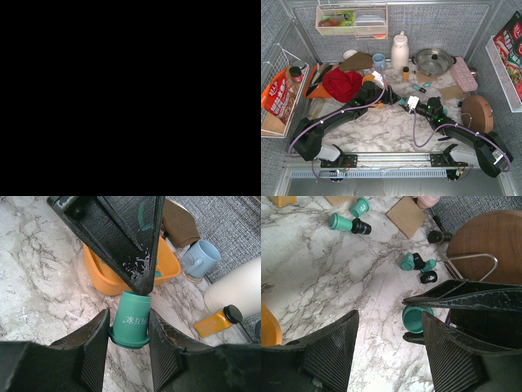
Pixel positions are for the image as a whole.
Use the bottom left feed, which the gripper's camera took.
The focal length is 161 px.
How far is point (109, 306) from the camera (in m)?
0.351
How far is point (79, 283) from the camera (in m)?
0.348
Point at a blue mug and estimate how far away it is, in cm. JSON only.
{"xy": [200, 259], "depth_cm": 46.3}
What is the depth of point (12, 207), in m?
0.376
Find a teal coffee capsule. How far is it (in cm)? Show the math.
Position in the image: (131, 318)
Endpoints: (125, 348), (138, 295)
Apparent span = sqrt((138 - 125)^2 + (348 - 295)^2) = 55 px
Real span ≈ 4.2 cm
Depth = focal length * real span / apparent span = 161 * 4.2 / 55 = 12.3 cm
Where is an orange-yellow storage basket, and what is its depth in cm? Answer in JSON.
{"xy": [98, 275], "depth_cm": 30.3}
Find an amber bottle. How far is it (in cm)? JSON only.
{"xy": [216, 320], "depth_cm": 37.1}
